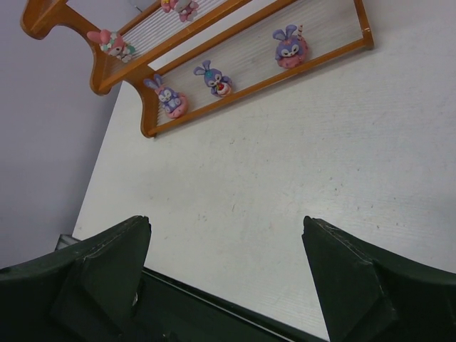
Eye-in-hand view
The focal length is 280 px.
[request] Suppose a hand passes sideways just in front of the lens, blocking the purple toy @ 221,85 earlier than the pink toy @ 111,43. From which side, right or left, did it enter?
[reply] Right.
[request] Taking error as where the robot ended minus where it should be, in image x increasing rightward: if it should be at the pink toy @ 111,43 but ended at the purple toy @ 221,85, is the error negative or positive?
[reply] Positive.
